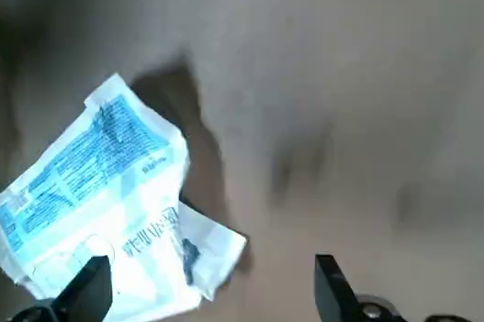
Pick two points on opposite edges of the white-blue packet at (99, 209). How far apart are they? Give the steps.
True span ≈ 14.2 cm
Opposite edges: (43, 153), (197, 306)
Span in the image = √((197 − 43)² + (306 − 153)²) = 217 px
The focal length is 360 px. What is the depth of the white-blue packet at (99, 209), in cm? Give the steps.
Depth = focal length × true span ÷ span in the image = 360 × 14.2 ÷ 217 = 23.6 cm
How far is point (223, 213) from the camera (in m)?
0.211
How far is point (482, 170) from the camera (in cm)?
15.0
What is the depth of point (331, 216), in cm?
18.4
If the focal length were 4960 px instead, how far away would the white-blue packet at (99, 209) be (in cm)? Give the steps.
Depth = focal length × true span ÷ span in the image = 4960 × 14.2 ÷ 217 = 324.6 cm
